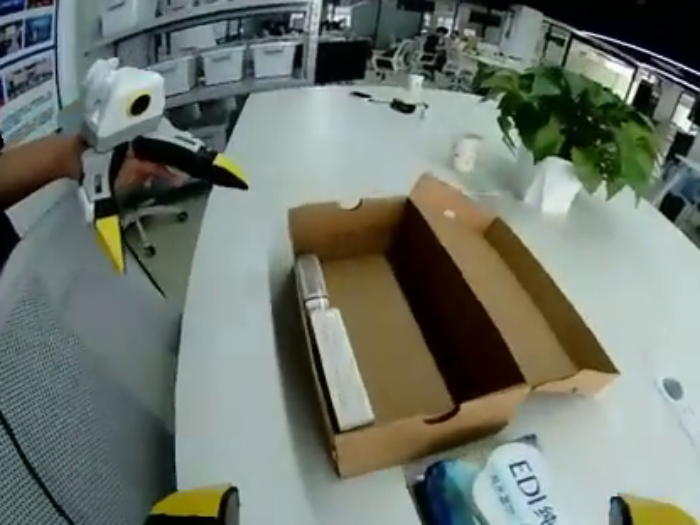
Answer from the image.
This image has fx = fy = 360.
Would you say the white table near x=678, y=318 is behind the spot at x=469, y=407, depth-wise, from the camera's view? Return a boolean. true
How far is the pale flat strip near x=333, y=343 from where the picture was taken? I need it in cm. 29.3 cm
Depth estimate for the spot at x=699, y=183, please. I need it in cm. 251.5 cm
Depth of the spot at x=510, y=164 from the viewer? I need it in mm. 846 mm
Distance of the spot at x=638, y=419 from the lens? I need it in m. 0.281 m
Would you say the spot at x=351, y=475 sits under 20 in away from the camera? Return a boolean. true
